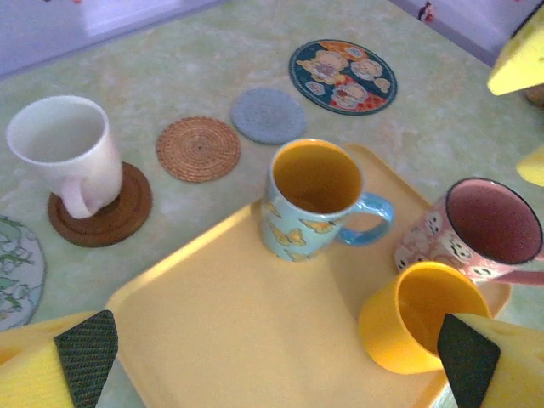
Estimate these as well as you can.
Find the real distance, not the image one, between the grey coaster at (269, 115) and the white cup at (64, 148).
About 0.261 m.

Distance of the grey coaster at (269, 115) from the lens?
About 0.478 m.

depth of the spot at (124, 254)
About 0.356 m.

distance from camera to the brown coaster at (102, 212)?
About 0.367 m.

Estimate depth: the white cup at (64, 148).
About 0.338 m.

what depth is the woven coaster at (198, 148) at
About 0.434 m.

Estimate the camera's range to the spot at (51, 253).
About 0.347 m.

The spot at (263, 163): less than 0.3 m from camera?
No.

